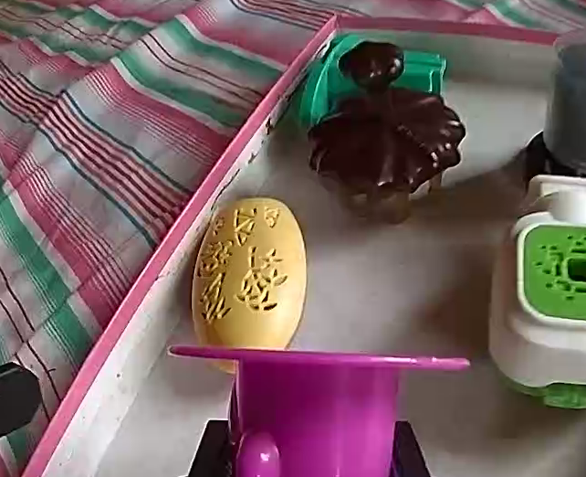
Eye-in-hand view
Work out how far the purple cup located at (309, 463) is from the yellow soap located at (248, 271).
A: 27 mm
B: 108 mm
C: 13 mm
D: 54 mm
B: 108 mm
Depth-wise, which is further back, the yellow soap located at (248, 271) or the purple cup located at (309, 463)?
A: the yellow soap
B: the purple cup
A: the yellow soap
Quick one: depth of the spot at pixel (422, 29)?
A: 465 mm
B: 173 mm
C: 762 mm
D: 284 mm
D: 284 mm
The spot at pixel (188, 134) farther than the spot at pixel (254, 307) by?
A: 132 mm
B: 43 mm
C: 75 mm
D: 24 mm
A: 132 mm
